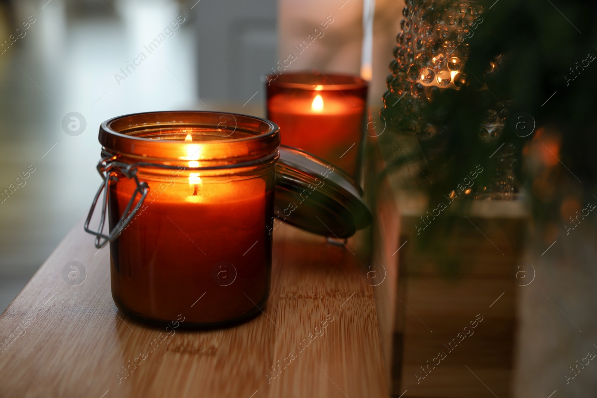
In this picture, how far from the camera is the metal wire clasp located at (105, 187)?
42.6 centimetres from the camera.

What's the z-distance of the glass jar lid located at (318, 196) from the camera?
About 46.6 centimetres.

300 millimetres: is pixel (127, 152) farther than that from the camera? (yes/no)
yes

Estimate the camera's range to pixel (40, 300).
The camera is 45.5 centimetres from pixel (40, 300).

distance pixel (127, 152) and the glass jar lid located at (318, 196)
That's roughly 12.1 centimetres.

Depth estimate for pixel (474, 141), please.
That's 23.1 centimetres.

